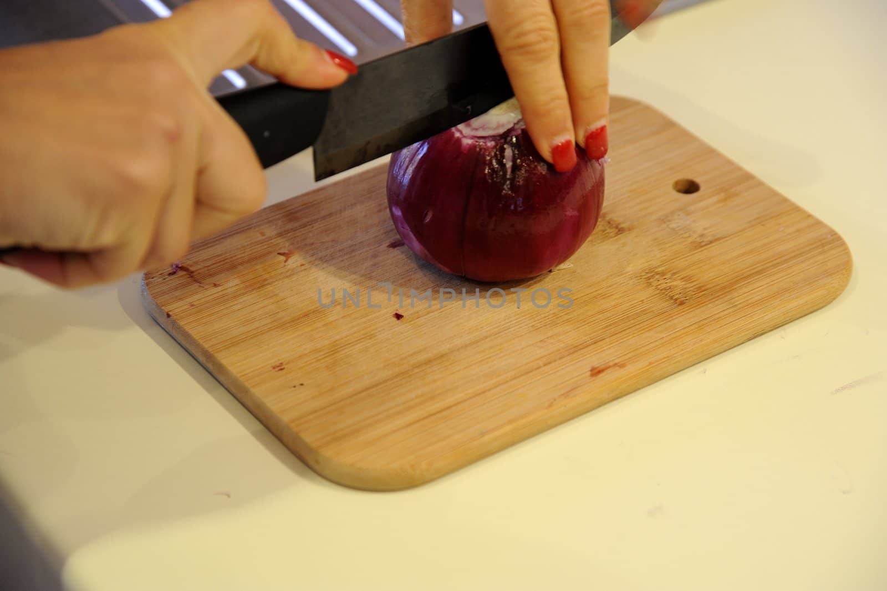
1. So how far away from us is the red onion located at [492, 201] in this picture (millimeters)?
552 millimeters.
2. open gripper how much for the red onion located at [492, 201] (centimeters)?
8.5 centimeters.
